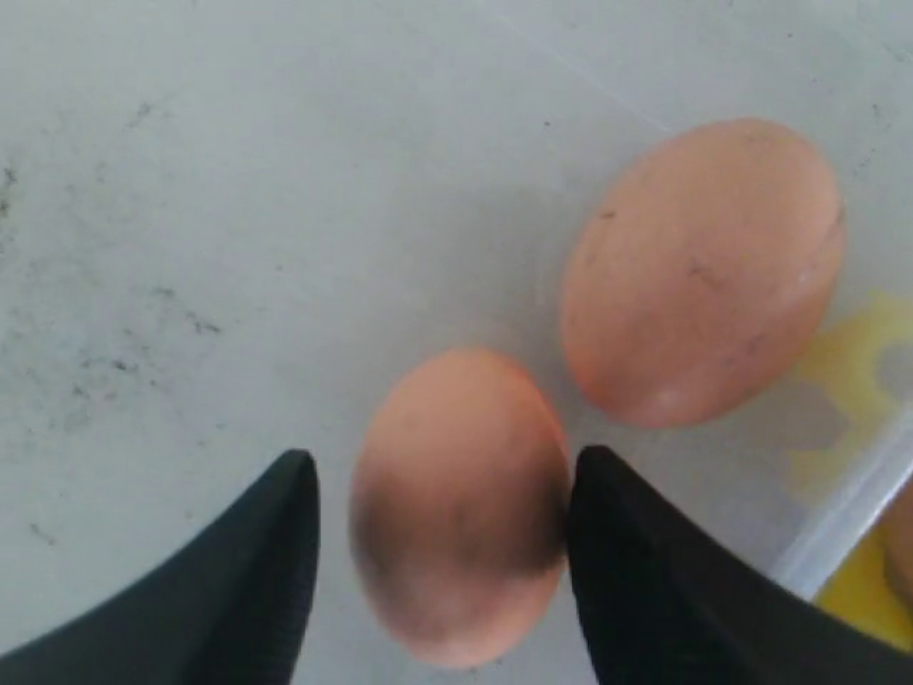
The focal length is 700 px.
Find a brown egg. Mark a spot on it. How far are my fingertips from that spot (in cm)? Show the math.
Where the fingertips would meet: pixel (451, 499), depth ≈ 12.0 cm
Brown egg: pixel (461, 485), depth ≈ 11.3 cm
Forward = object depth − fingertip depth = 11.3 − 12.0 = -0.7 cm
Right of the fingertips ≈ 0.2 cm
Down from the fingertips ≈ -0.4 cm
Straight-line distance = √(forward² + right² + down²) = √((-0.7)² + 0.2² + (-0.4)²) = 0.8 cm
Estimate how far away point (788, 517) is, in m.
0.152
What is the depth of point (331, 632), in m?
0.163
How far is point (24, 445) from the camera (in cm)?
16.2
